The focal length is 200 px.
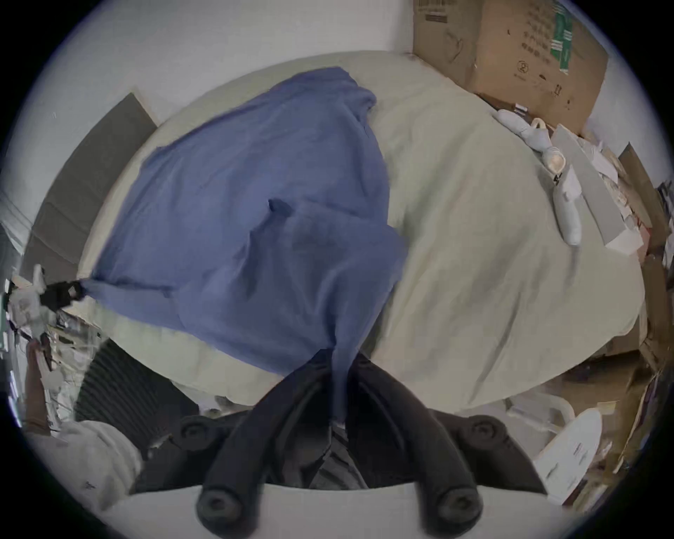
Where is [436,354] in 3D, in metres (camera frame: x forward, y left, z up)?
(0.133, -0.077, -0.065)

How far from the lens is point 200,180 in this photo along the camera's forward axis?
0.803 feet

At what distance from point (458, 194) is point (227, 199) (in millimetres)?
268

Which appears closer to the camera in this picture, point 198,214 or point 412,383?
point 412,383

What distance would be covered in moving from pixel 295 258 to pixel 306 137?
0.604 feet

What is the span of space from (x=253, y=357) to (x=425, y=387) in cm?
14.0

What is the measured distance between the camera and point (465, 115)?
0.236 meters

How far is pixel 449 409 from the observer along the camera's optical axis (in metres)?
0.117

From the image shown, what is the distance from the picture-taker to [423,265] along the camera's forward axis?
15.7cm

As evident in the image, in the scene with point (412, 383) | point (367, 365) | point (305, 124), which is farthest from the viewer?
point (305, 124)

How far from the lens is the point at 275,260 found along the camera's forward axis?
0.168m

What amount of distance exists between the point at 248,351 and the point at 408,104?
0.422 meters

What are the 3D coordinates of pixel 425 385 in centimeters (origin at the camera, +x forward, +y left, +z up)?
(12.7, -6.8, -8.9)

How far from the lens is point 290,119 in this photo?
261 millimetres

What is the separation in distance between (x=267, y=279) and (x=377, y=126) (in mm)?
250

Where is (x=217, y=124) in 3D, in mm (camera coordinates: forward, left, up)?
(314, 265, 324)

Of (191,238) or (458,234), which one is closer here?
(458,234)

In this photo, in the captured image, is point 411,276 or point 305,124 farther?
point 305,124

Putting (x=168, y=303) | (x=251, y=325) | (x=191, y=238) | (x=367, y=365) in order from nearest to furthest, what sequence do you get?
(x=367, y=365) → (x=251, y=325) → (x=168, y=303) → (x=191, y=238)

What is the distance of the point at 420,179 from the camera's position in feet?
0.619

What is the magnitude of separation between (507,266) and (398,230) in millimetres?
115

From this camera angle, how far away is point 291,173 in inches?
8.21

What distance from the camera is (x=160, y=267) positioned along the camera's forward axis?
20.0 cm
